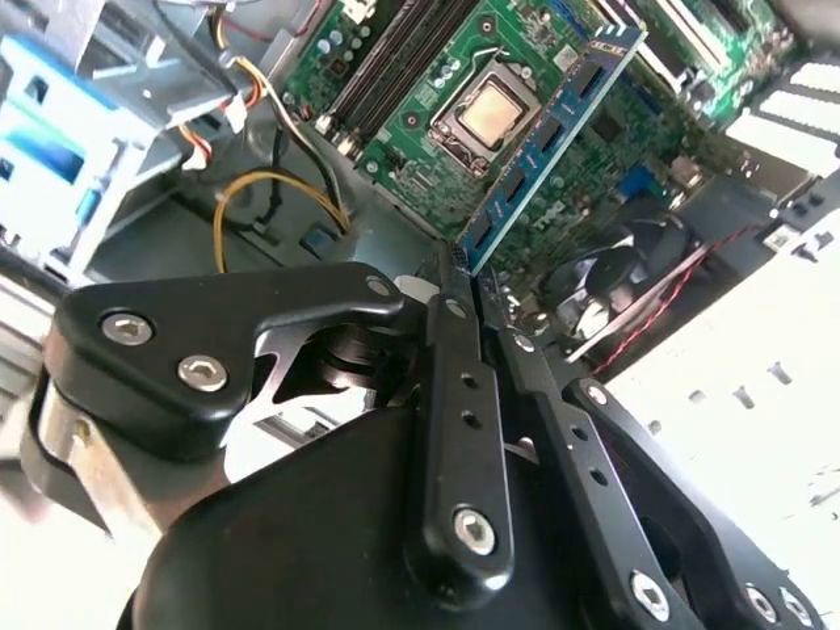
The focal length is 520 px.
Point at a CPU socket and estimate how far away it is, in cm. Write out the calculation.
Pixel: (494, 105)
Endpoints: (451, 154), (519, 76)
Span in pixels = sqrt((519 - 451)^2 + (154 - 76)^2) = 103 px
True span ≈ 6.6 cm
Depth = focal length * true span / span in pixels = 520 * 6.6 / 103 = 33.3 cm
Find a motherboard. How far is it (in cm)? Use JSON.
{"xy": [427, 91], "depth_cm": 34.6}
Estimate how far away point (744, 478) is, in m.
0.535
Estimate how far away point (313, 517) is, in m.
0.066
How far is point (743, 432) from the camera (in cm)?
49.7
